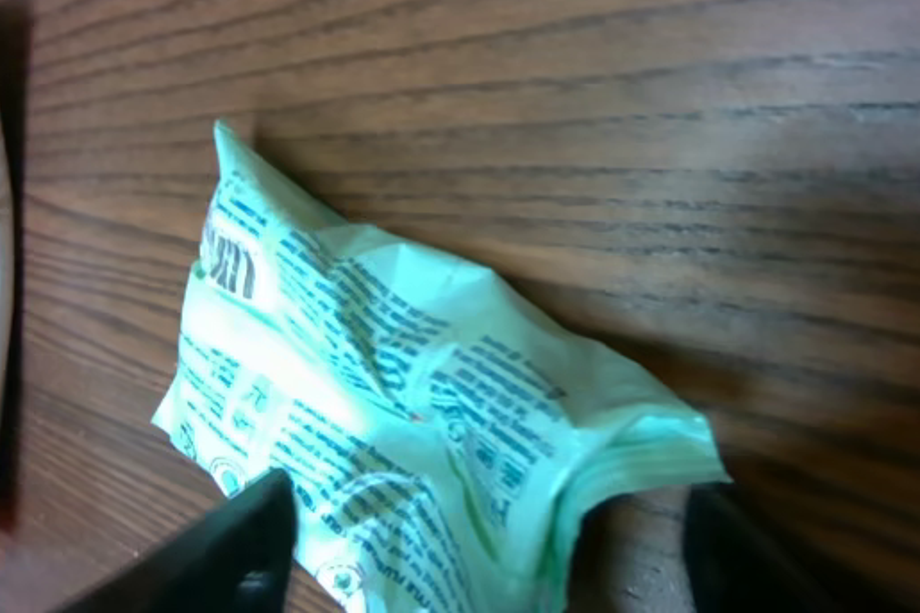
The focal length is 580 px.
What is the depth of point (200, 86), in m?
0.15
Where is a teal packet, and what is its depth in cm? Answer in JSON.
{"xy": [458, 422], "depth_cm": 9.8}
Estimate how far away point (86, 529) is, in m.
0.20
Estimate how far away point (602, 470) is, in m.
0.09
